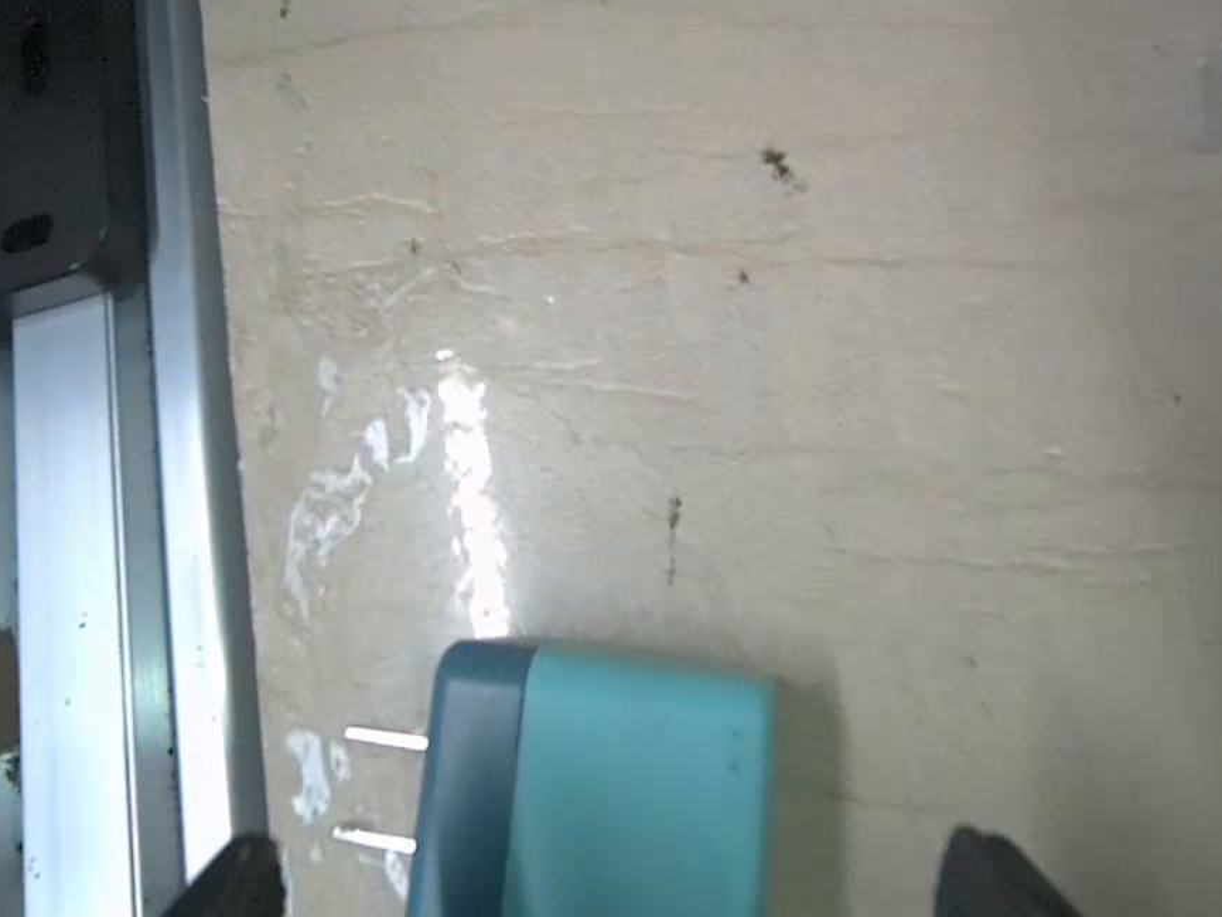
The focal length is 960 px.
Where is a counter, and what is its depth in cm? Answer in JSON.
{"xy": [1185, 251], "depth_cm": 14.6}
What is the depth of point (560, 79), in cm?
17.7
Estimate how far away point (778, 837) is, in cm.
13.9
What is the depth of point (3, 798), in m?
0.17
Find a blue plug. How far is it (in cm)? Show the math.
Pixel: (597, 837)
Edges: (418, 816), (768, 859)
Apparent span = sqrt((768 - 418)**2 + (859 - 816)**2) = 353 px
Physical span ~ 4.5 cm
Depth = focal length * physical span / apparent span = 960 * 4.5 / 353 = 12.2 cm
